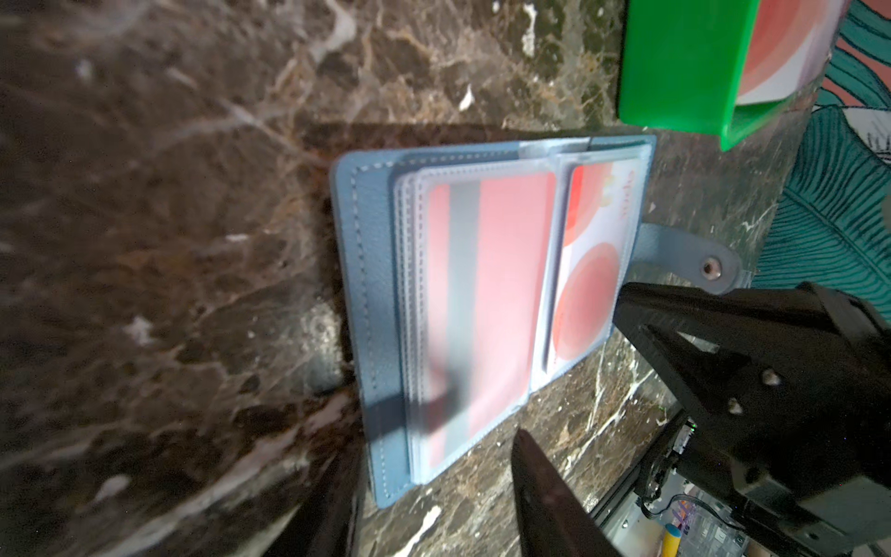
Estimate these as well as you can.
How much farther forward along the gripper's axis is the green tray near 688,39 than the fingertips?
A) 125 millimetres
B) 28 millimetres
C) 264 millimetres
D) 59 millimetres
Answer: D
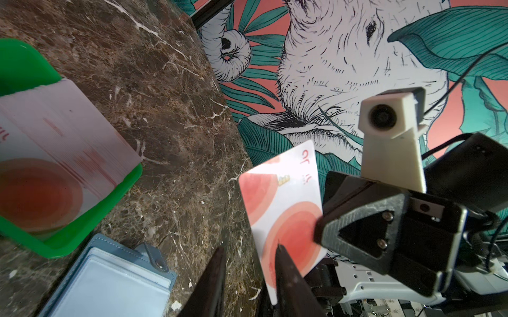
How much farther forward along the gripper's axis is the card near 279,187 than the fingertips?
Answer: 12 millimetres
